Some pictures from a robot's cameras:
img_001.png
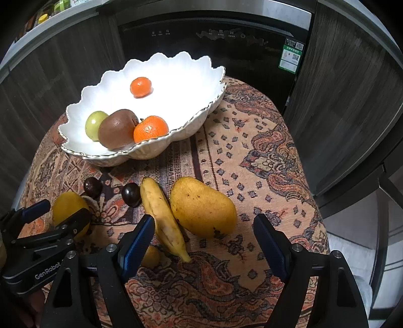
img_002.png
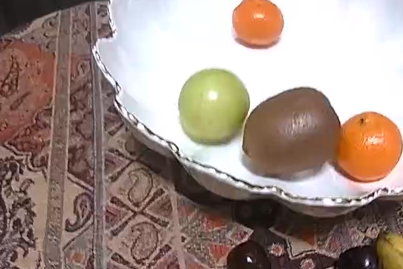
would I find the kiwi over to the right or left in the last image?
right
